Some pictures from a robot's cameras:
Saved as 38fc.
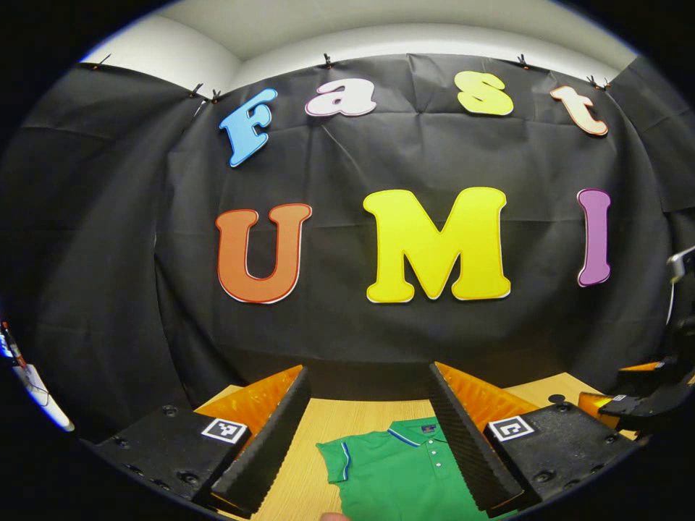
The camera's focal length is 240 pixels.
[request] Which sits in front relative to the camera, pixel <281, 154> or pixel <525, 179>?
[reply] Pixel <525, 179> is nearer the lens.
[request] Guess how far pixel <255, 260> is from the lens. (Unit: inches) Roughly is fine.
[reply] Close to 22 in.
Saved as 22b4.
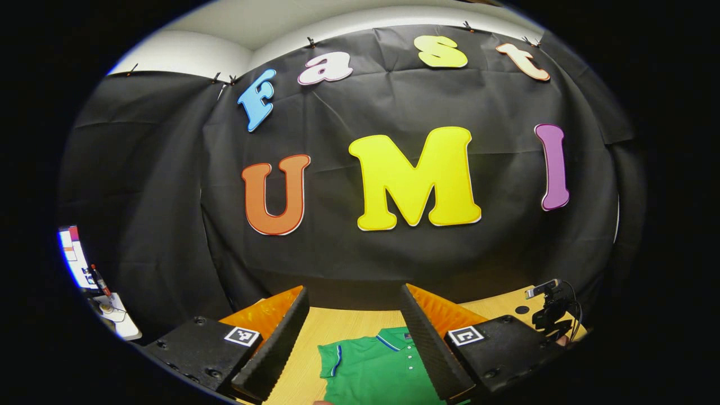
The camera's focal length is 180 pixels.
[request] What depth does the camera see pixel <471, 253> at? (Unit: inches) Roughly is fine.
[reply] Looks like 16 in.
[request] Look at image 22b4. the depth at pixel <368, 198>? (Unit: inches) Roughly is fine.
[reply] About 18 in from the camera.
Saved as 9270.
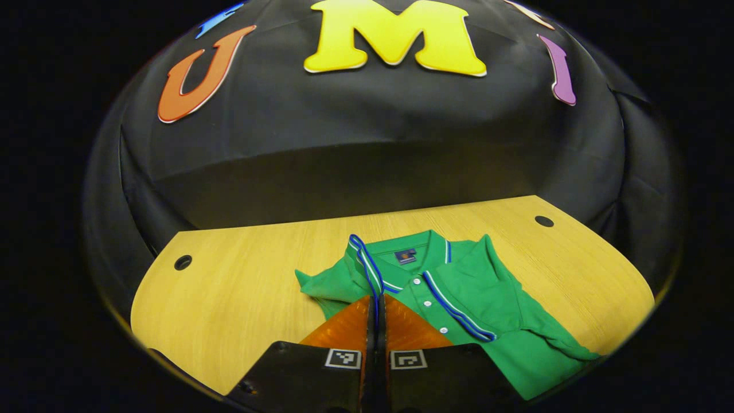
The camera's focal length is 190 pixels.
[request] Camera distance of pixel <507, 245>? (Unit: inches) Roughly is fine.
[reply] The depth is 10 in.
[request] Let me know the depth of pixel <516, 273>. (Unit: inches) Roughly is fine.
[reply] 8 in from the camera.
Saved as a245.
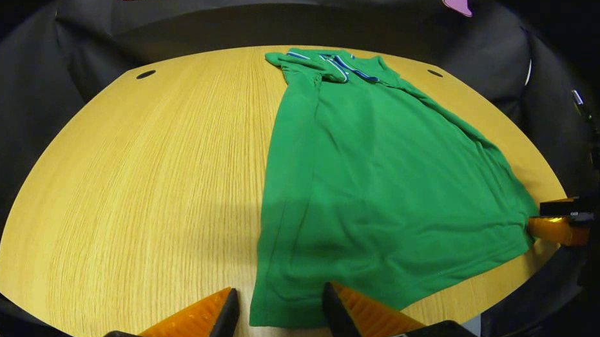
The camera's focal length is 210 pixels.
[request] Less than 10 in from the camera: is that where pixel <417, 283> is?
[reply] Yes
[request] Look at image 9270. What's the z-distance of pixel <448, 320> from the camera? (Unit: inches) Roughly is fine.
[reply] Somewhere near 6 in.
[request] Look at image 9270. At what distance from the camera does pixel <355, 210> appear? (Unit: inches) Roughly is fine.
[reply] 14 in from the camera.
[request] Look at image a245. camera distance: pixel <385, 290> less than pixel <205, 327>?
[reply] No
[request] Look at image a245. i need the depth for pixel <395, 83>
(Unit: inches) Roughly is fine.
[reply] 14 in from the camera.
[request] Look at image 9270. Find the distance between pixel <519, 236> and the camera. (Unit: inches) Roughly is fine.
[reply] Estimated at 11 in.
